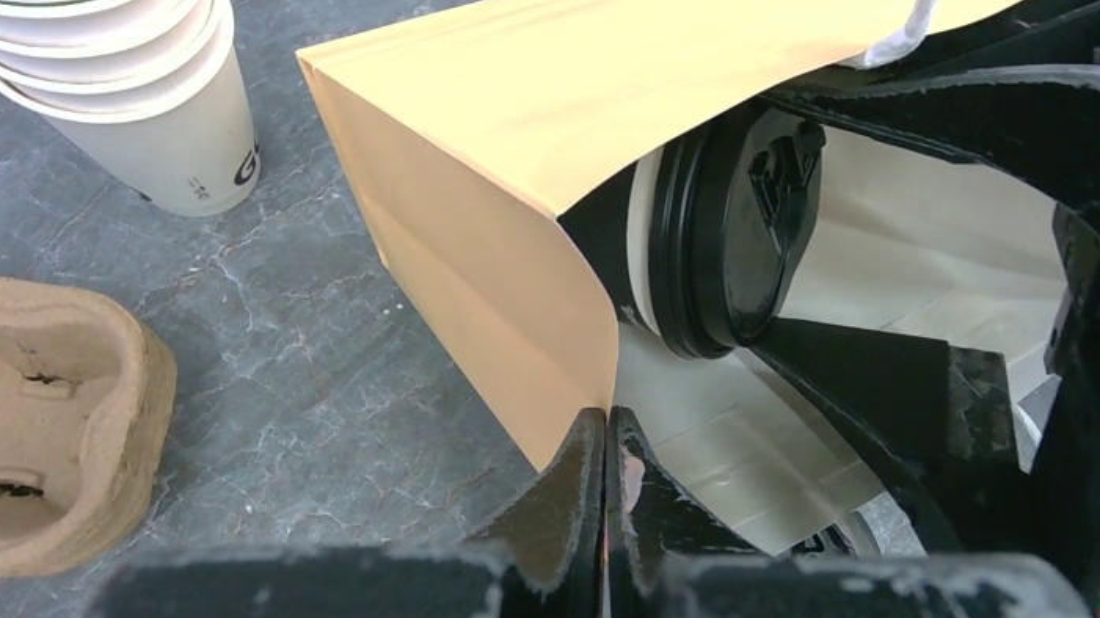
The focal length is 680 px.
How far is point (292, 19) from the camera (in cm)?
39.2
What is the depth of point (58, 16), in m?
0.198
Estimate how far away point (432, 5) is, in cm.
41.9
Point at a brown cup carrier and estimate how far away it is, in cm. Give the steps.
Location: (57, 369)
Endpoints: (57, 287), (57, 571)
Apparent span = 571 − 287 = 284 px
Physical span ≈ 10.5 cm
Depth = focal length × physical span / apparent span = 680 × 10.5 / 284 = 25.1 cm
